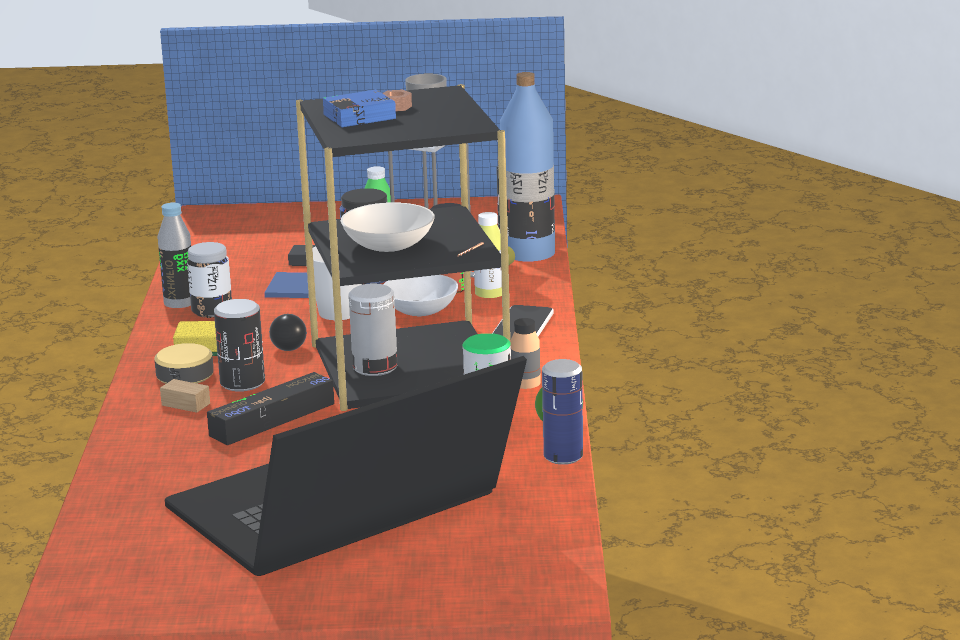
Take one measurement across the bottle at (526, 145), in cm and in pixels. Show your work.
True span ~ 31.6 cm
Edge pixels: (524, 72), (531, 260)
Span in the image = sqrt((531 - 524)**2 + (260 - 72)**2) = 188 px
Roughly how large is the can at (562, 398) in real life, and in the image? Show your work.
True span ~ 14.2 cm
Edge pixels: (562, 359), (562, 464)
Span in the image = 464 - 359 = 105 px
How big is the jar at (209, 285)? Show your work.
True span ~ 11.8 cm
Edge pixels: (206, 242), (212, 317)
Span in the image = sqrt((212 - 206)**2 + (317 - 242)**2) = 75 px
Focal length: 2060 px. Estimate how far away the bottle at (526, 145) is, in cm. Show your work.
Depth = focal length * true span / span in the image = 2060 * 31.6 / 188 = 346.3 cm
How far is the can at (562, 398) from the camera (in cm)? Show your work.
Depth = focal length * true span / span in the image = 2060 * 14.2 / 105 = 278.6 cm
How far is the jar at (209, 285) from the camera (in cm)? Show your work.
Depth = focal length * true span / span in the image = 2060 * 11.8 / 75 = 324.1 cm
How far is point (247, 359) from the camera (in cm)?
298.4
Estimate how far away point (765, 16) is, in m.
6.395
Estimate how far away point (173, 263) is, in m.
3.283
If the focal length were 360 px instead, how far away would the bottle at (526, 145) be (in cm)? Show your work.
Depth = focal length * true span / span in the image = 360 * 31.6 / 188 = 60.5 cm
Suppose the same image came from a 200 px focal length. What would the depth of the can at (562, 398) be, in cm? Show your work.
Depth = focal length * true span / span in the image = 200 * 14.2 / 105 = 27.0 cm
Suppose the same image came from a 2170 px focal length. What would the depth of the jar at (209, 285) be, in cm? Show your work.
Depth = focal length * true span / span in the image = 2170 * 11.8 / 75 = 341.4 cm
